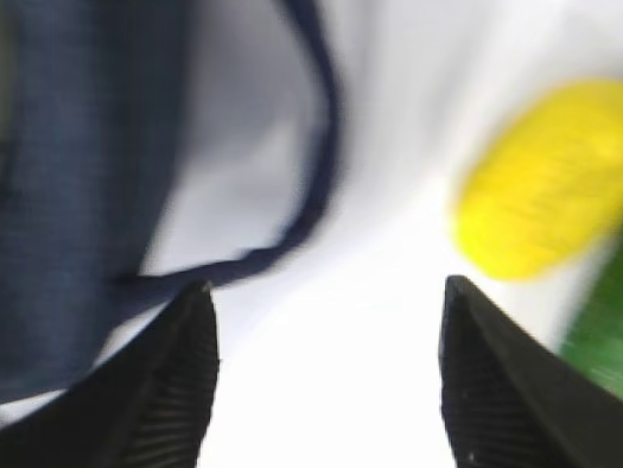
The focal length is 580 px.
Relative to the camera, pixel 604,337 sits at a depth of 8.9 inches.
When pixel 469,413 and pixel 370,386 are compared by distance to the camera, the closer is pixel 469,413.
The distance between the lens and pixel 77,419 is 3.0 inches.
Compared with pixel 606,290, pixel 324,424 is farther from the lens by 4.3 inches.
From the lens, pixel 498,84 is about 10.3 inches away.
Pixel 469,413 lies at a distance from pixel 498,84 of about 7.7 inches.
